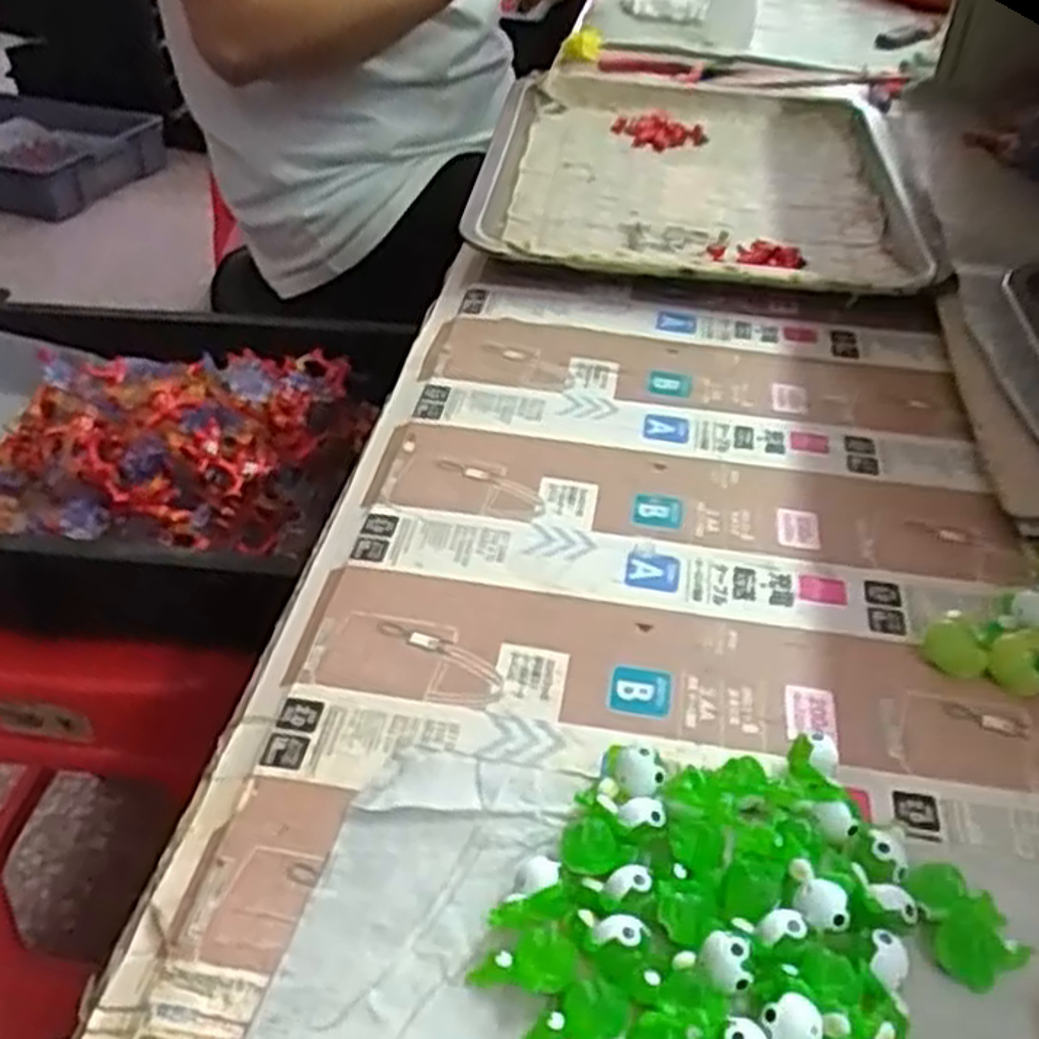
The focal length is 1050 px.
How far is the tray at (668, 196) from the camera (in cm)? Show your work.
Edge pixels: (461, 217), (935, 259)
Physical size ≈ 29.9 cm
Size in the image = √((935 - 461)² + (259 - 217)²) = 476 px
Depth = focal length × physical size / size in the image = 1050 × 29.9 / 476 = 66.0 cm
